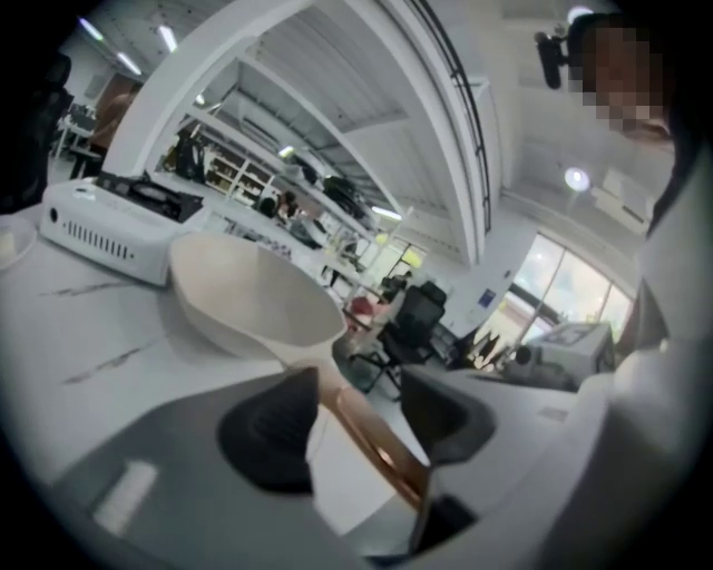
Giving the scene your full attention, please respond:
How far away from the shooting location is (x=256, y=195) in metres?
4.376

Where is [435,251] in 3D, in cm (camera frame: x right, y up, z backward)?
(224.5, 100.9, -459.4)

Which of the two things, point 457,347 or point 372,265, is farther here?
point 457,347

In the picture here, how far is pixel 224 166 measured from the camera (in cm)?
343.0

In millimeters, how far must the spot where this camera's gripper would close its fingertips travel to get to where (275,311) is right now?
308

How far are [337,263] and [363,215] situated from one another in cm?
52.9

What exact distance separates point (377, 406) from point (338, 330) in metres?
1.359

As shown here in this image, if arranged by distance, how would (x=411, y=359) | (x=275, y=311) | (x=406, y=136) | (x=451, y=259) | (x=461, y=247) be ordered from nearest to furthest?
(x=275, y=311)
(x=411, y=359)
(x=406, y=136)
(x=461, y=247)
(x=451, y=259)

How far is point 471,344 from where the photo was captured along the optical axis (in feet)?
10.812

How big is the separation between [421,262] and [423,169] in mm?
3021

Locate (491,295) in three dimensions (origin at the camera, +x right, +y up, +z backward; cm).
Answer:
(326.1, -24.7, -345.8)

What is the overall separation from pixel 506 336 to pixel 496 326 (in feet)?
1.128

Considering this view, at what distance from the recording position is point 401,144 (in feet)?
6.197

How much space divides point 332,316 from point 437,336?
4.229m

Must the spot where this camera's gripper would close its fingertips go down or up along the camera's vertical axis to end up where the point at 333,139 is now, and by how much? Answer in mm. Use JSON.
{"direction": "up", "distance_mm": 1114}

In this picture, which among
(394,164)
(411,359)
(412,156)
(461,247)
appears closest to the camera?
(411,359)

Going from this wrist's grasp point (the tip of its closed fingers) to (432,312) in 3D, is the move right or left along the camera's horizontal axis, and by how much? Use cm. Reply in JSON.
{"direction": "right", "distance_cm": 78.9}

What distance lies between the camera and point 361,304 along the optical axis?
192.6 centimetres

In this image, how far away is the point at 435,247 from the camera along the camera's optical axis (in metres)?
4.597

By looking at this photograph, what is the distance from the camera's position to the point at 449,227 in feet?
10.858

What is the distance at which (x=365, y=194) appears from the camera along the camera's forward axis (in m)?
1.800

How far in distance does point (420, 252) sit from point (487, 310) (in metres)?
2.634

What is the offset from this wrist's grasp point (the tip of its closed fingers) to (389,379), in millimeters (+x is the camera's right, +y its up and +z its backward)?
(332, -970, -1564)

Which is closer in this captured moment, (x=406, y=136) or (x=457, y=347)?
(x=406, y=136)

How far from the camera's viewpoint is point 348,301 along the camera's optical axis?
1.815 m

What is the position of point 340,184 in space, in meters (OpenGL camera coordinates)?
(-0.143, 0.817, -1.226)

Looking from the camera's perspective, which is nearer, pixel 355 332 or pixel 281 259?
pixel 281 259
